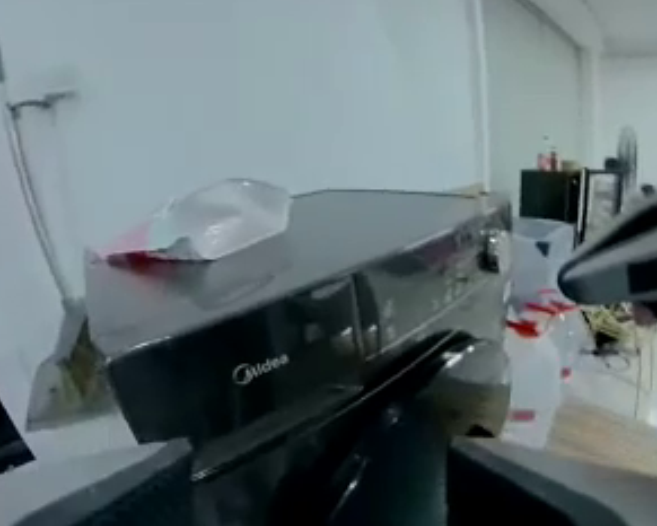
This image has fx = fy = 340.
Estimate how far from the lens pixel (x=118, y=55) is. Approximately 0.722 m.
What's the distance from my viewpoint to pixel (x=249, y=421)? Approximately 0.259 m.
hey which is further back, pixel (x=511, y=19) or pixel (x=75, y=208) Pixel (x=511, y=19).
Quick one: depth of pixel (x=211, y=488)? Approximately 0.247 m.
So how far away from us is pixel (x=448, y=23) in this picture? Approximately 1.543 m.
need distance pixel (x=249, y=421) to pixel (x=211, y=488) Approximately 0.072 m.
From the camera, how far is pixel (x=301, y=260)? Approximately 0.332 m.
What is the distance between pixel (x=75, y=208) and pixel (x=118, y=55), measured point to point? Approximately 0.411 m.
